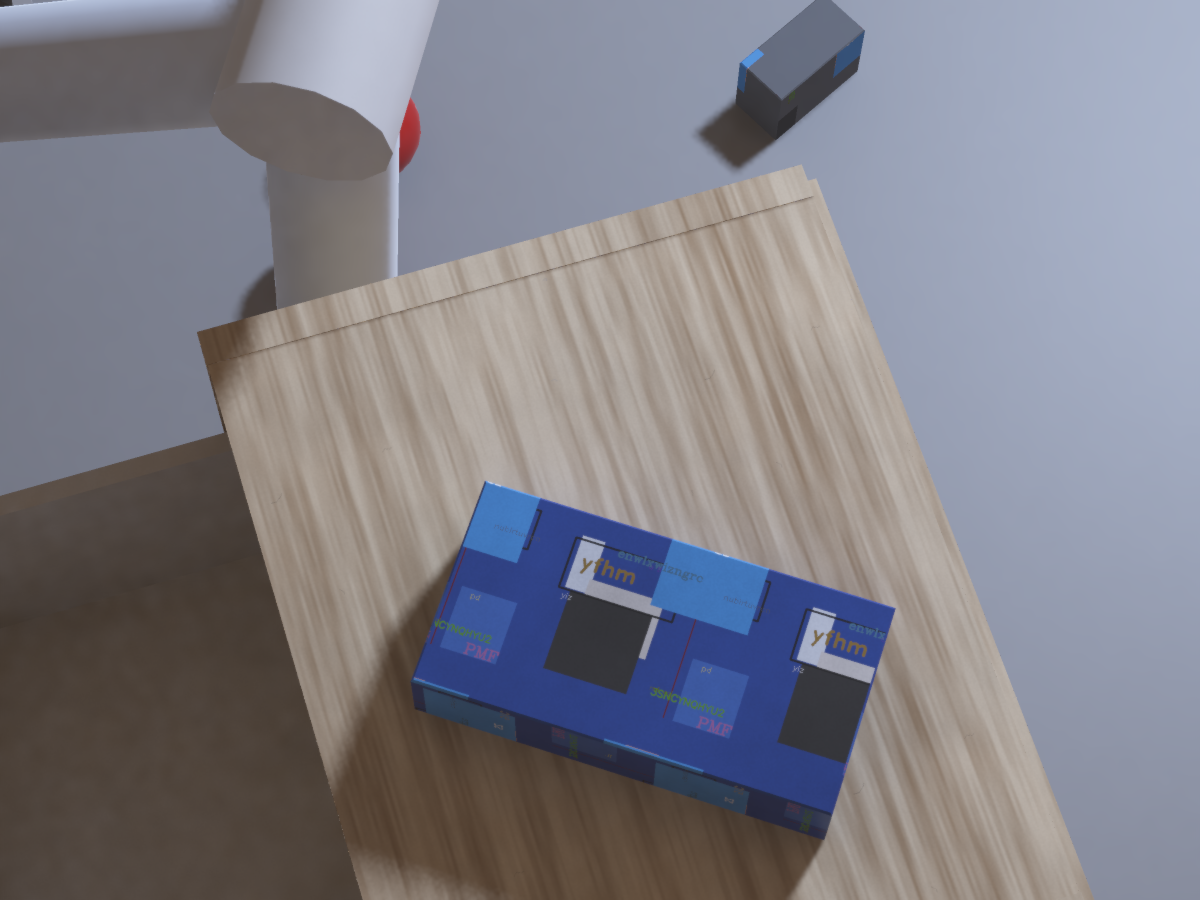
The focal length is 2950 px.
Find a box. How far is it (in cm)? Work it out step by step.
Location: (652, 659)
Edges: (443, 594), (859, 724)
Apparent size = √((859 − 443)² + (724 − 594)²) = 436 px
Physical size ≈ 15.2 cm
Distance from the camera = focal length × physical size / apparent size = 2950 × 15.2 / 436 = 102.8 cm
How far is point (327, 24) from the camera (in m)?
1.05
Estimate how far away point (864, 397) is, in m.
1.10
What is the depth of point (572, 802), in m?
1.04
